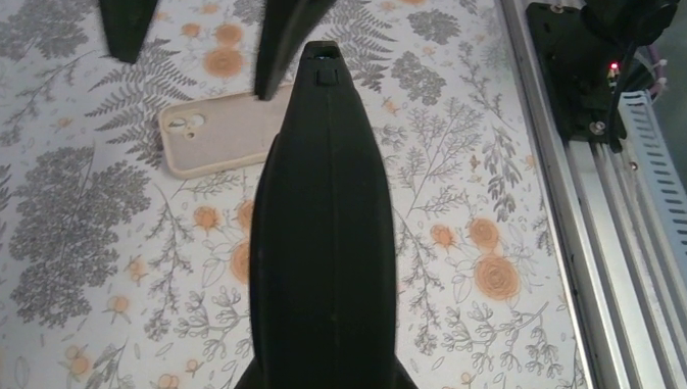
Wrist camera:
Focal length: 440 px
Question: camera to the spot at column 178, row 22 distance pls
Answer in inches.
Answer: 18.0

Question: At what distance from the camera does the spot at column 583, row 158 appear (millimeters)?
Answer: 461

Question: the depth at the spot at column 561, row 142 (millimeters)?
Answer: 465

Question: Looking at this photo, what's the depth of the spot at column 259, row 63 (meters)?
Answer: 0.181

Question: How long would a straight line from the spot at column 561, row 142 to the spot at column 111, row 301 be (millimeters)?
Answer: 443

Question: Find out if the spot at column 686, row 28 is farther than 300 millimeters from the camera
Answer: yes

